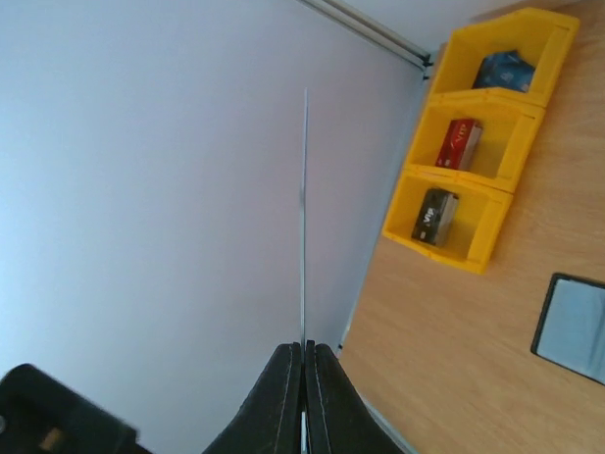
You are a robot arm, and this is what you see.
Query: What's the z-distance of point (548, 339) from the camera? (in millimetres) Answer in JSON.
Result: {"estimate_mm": 464}
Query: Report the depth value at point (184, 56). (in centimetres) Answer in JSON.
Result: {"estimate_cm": 65.1}
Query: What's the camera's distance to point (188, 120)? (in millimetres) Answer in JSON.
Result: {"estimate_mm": 673}
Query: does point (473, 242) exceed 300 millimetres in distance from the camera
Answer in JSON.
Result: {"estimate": true}
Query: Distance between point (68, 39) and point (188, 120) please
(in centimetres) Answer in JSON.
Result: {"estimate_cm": 20.9}
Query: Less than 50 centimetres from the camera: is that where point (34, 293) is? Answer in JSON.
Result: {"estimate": false}
